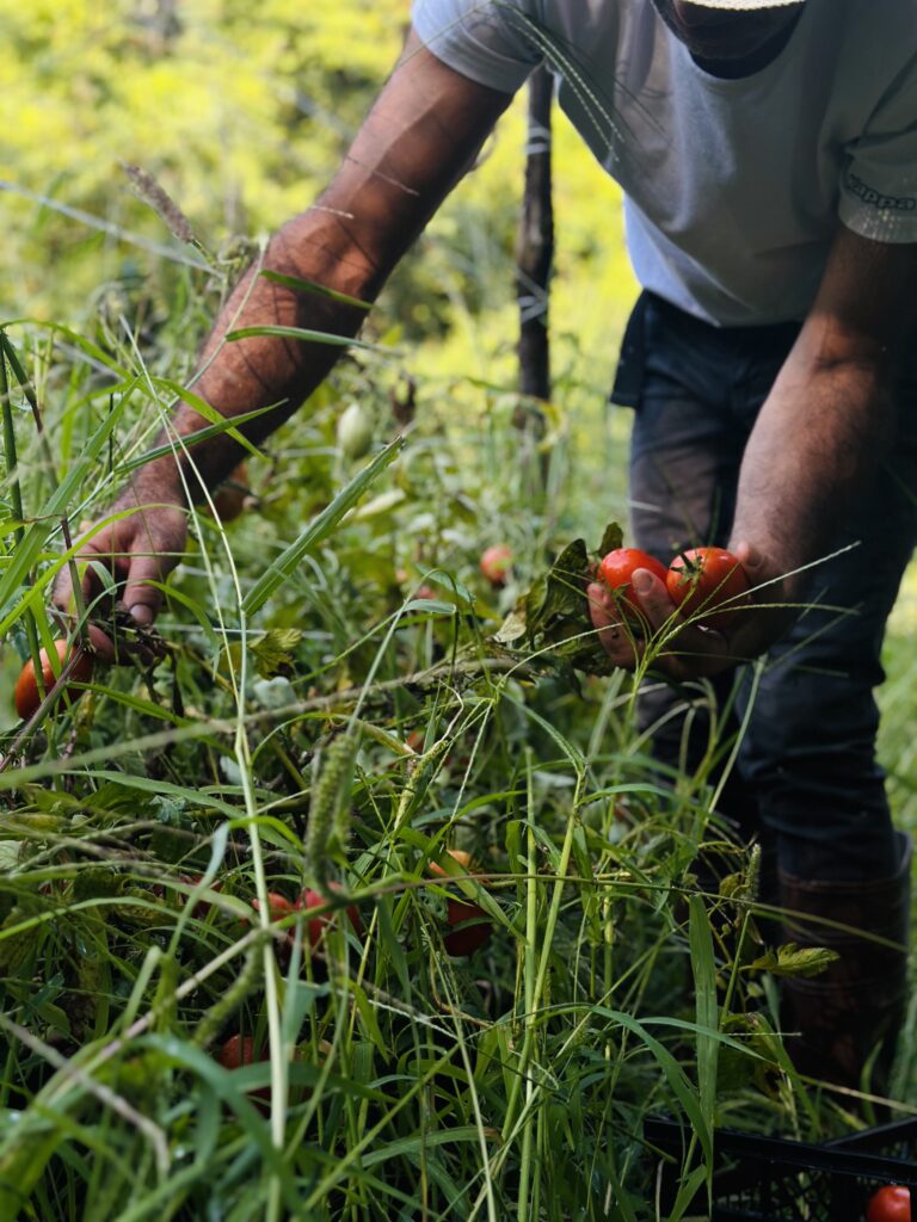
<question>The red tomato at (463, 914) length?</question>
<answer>I'd guess 0.07 m.</answer>
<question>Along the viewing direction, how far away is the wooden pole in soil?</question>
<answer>It's about 2.18 m away.</answer>
